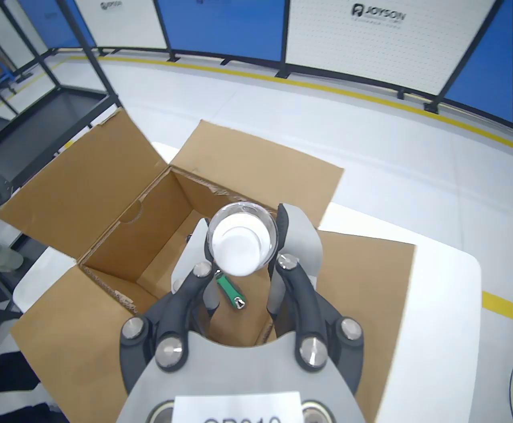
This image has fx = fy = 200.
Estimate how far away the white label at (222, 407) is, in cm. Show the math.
Actual size ≈ 3.3 cm
Edges: (173, 407), (301, 407)
Size in pixels = 301 - 173 = 128 px
Distance from the camera = focal length × actual size / size in pixels = 200 × 3.3 / 128 = 5.2 cm
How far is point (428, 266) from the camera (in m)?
0.41
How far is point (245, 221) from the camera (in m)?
0.09
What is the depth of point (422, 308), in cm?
37.0
